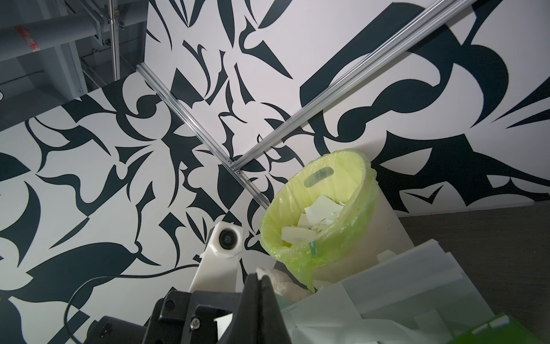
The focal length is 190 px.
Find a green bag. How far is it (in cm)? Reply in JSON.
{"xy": [339, 176], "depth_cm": 48.8}
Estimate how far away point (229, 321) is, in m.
0.130
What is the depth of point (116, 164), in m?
0.651
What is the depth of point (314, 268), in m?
0.301
